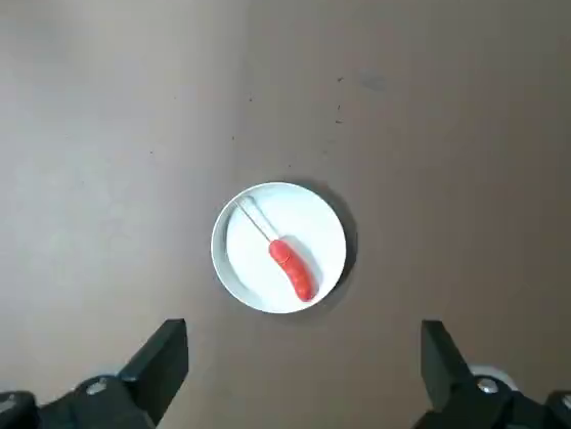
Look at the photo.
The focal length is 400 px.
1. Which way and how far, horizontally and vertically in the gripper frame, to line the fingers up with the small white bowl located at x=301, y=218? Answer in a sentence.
Go 0.031 meters to the left and 0.036 meters down.
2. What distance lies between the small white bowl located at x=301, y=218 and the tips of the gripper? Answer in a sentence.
I estimate 0.390 meters.
